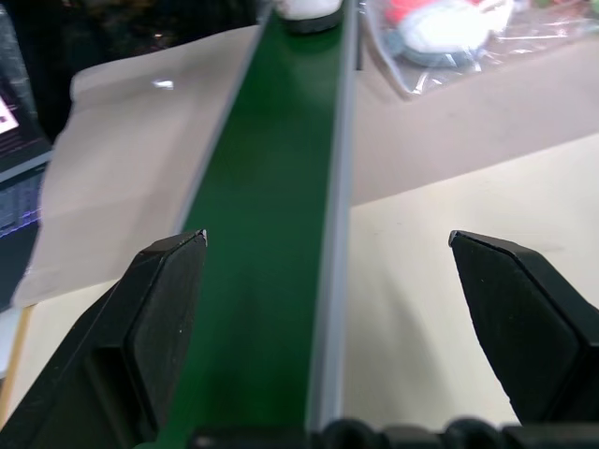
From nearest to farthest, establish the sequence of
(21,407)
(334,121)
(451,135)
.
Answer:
1. (21,407)
2. (334,121)
3. (451,135)

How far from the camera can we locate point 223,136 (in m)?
0.23

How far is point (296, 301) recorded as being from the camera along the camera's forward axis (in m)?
0.15

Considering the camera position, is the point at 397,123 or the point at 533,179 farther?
the point at 397,123

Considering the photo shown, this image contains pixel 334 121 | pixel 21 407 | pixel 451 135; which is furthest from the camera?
pixel 451 135

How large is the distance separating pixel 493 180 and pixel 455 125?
0.233ft

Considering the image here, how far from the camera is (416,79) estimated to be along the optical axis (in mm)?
357

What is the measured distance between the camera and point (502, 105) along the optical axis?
0.32m

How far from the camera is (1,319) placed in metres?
0.38

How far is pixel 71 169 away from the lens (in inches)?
14.28

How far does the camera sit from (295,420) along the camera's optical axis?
4.62 inches

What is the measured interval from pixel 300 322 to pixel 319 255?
0.106 ft

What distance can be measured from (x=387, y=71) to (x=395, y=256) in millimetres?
232

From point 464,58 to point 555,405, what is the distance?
377mm

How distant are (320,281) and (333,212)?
0.127 ft

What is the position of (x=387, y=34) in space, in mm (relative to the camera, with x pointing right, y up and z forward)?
(91, 201, 374)

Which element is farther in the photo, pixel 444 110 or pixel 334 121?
pixel 444 110

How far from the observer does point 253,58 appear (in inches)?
11.65

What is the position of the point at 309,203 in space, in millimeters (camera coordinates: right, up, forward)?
(5, 12, 181)

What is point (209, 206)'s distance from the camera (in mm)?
189

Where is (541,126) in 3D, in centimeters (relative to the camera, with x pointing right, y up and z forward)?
(20.0, 8.4, 29.7)

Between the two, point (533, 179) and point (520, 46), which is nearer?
point (533, 179)
